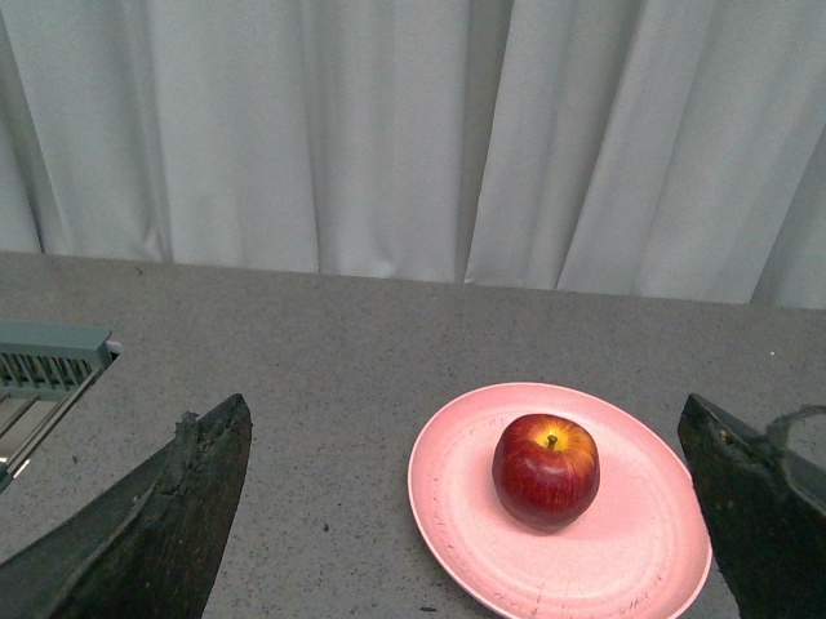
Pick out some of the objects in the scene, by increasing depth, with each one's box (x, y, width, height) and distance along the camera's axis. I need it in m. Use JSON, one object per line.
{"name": "red apple", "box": [492, 413, 108, 118], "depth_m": 0.354}
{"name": "pink plate", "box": [408, 383, 303, 236], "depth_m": 0.377}
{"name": "green dish rack", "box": [0, 320, 116, 171], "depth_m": 0.579}
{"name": "white curtain", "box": [0, 0, 826, 308], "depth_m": 0.583}

